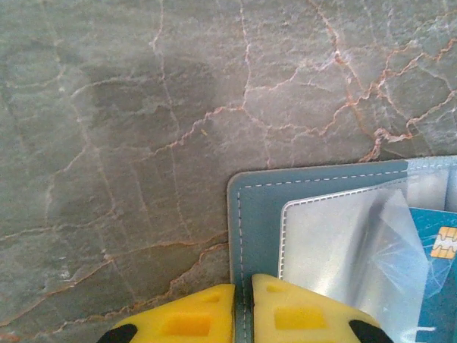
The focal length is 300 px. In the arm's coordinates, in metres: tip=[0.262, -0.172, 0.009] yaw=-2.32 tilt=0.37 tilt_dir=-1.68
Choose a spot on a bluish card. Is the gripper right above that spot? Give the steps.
Bluish card: pixel (452, 237)
Spot straight below the gripper: (242, 288)
Error right in the image ≈ 0.067 m
Error up in the image ≈ 0.013 m
Image right, in the arm's axes = (cos(yaw), sin(yaw)) = (cos(-2.32), sin(-2.32)) = (-0.681, -0.732)
Image up, in the arm's axes = (-sin(yaw), cos(yaw)) = (0.732, -0.681)
Move = error right * image right + error up * image up = 0.067 * (-0.681, -0.732) + 0.013 * (0.732, -0.681) = (-0.036, -0.058) m
Target = tip + move = (0.262, -0.172) + (-0.036, -0.058) = (0.226, -0.230) m
Length of the move = sqrt((-0.036)^2 + (-0.058)^2) = 0.068 m
Lined up (within 0.02 m)? 0.068 >= 0.02, so no
